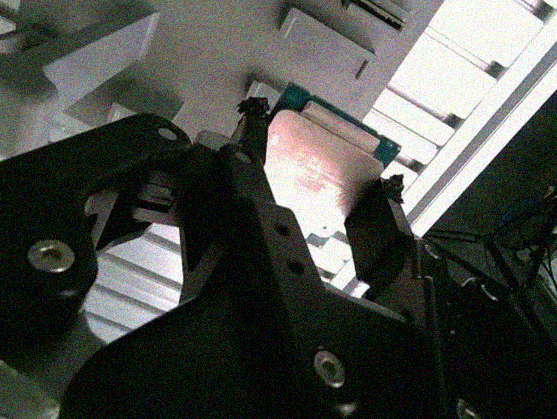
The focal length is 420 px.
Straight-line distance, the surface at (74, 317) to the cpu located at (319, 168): 94 mm.
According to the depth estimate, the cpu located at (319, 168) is 142 mm from the camera.
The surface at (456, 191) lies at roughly 306 mm from the camera.
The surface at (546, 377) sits 86 mm from the camera.
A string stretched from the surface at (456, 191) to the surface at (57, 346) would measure 295 mm.
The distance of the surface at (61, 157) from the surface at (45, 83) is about 73 mm.
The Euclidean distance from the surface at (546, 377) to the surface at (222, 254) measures 72 mm.
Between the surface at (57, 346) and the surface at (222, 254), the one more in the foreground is the surface at (57, 346).
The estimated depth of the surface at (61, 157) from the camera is 83 mm.
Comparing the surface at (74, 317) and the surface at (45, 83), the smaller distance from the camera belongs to the surface at (74, 317).
